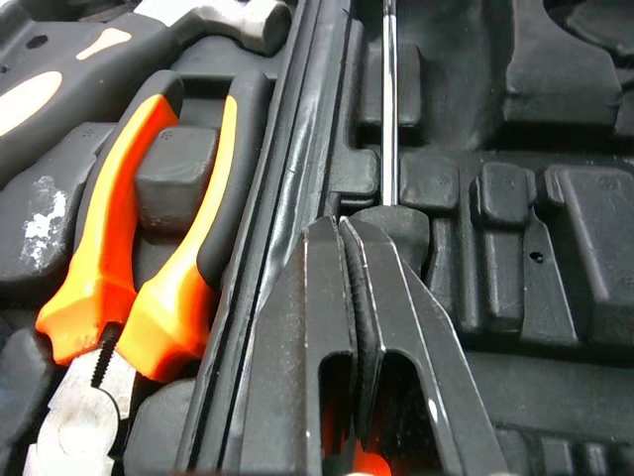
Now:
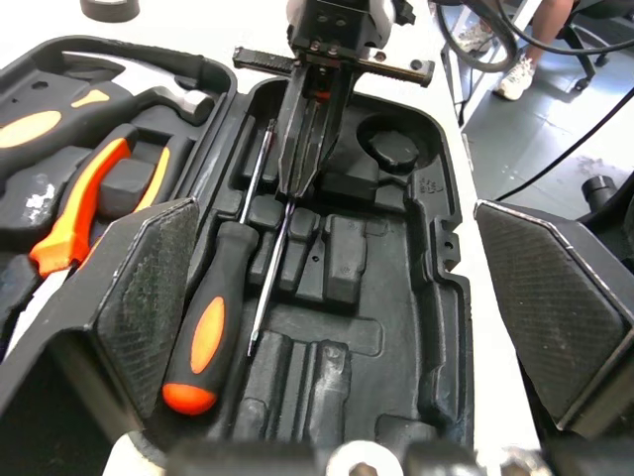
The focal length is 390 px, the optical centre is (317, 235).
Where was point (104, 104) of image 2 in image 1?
[125, 47]
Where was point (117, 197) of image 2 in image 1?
[165, 196]
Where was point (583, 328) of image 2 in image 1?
on the gripper
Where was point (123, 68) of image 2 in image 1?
out of view
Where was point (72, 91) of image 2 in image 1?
[80, 39]
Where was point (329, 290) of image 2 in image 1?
[598, 326]
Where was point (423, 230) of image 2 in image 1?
out of view
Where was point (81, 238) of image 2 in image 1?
[118, 281]
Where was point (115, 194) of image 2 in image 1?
[161, 192]
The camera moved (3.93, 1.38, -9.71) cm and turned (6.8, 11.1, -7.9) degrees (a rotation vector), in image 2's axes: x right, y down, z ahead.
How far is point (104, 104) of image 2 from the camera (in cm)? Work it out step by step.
In image 1: (125, 47)
Lens distortion: small
Without the rotation = (125, 47) rotated by (-6.8, -11.1, 7.9) degrees = (63, 53)
Disparity in y = 53 - 104 = -51 px
Pixels from centre = 53 - 235 = -182 px
Depth = (focal length · move down - pixels from centre · move ahead) / disparity = (390 · 1.38 - (-182) · (-9.71)) / (-51) = (538.2 - 1767.22) / (-51) = -1229.02 / (-51) = 24.1 cm
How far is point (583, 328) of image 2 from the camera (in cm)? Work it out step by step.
In image 1: it moves with the camera, so can't triangulate
Depth ≈ 6.3 cm
